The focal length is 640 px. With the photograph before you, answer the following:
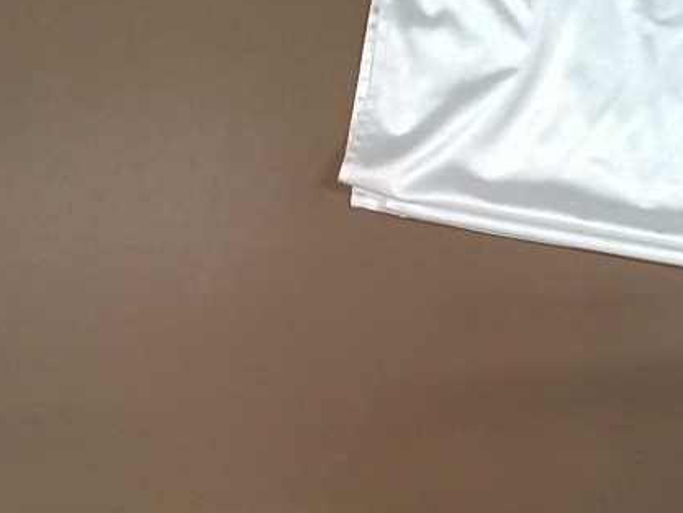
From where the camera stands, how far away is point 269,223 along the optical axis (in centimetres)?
58.1

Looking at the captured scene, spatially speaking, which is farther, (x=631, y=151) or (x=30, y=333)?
(x=30, y=333)

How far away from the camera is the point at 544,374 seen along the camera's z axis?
57.3 centimetres

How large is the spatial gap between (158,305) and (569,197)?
15.10 inches

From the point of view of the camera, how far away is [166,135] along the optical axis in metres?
0.58

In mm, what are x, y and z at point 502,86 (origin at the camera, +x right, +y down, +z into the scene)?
(141, -148, 564)

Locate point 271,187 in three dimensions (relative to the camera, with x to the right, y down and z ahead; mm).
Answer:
(-63, -61, 580)

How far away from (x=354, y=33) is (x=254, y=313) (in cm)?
26.3

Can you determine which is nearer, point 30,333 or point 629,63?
point 629,63

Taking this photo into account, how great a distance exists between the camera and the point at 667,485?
570 millimetres

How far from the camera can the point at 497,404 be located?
22.66 inches

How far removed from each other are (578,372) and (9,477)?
1.804ft

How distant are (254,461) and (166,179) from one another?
0.894 feet

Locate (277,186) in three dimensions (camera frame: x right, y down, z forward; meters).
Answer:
(-0.057, -0.062, 0.580)

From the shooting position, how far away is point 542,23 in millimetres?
562

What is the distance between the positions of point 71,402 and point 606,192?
20.78 inches

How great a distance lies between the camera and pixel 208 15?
578mm

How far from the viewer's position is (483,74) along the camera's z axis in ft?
1.85

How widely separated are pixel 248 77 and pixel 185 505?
0.40m

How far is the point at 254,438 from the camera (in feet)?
1.93
